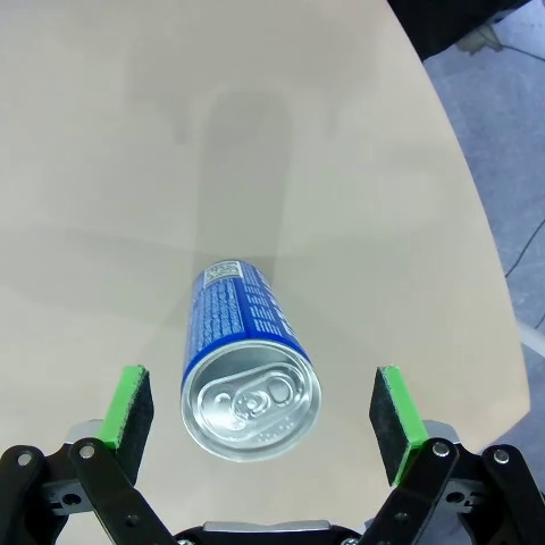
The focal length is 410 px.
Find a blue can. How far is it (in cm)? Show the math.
Position in the image: (243, 363)
Edges: (186, 361), (310, 361)
Apparent size = 310 - 186 = 124 px
Real size: about 4.5 cm
Depth = focal length * real size / apparent size = 410 * 4.5 / 124 = 14.9 cm
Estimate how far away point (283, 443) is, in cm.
15.2
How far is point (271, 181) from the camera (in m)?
0.254
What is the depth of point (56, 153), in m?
0.231
